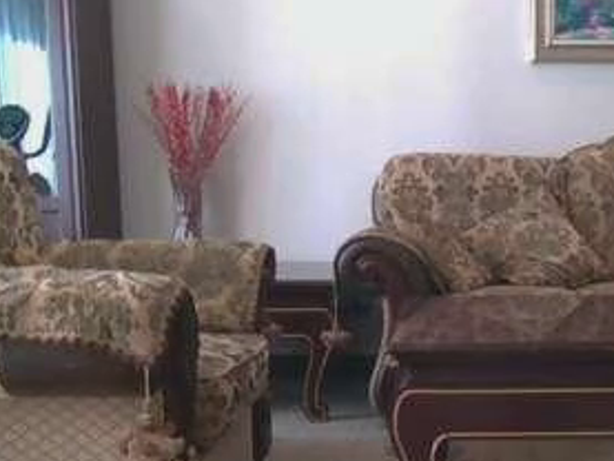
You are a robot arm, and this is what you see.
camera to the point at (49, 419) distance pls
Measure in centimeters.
160.8 centimeters
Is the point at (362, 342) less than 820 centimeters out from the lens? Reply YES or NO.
YES
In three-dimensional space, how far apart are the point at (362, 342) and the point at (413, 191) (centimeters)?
64.0 centimeters
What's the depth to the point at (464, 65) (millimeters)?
3741 millimeters
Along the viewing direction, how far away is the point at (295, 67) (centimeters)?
383.9 centimeters
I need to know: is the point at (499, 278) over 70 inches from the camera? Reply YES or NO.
YES
